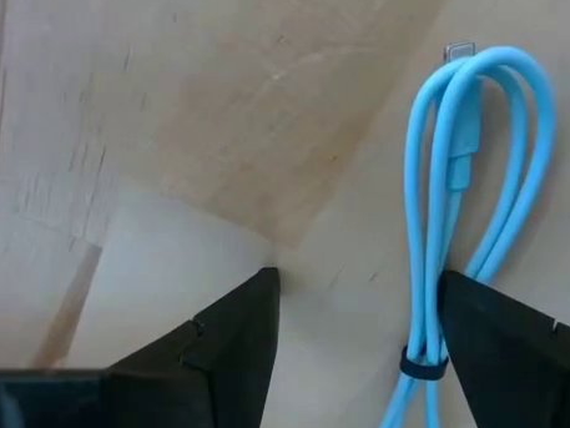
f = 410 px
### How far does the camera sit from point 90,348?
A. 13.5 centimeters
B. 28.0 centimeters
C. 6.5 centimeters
A.

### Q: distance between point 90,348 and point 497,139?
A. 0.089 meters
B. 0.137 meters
B.

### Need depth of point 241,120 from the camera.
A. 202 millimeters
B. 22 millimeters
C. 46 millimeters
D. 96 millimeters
D.

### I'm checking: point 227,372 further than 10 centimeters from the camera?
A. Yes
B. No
B.

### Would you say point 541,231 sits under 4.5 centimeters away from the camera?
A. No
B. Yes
A.

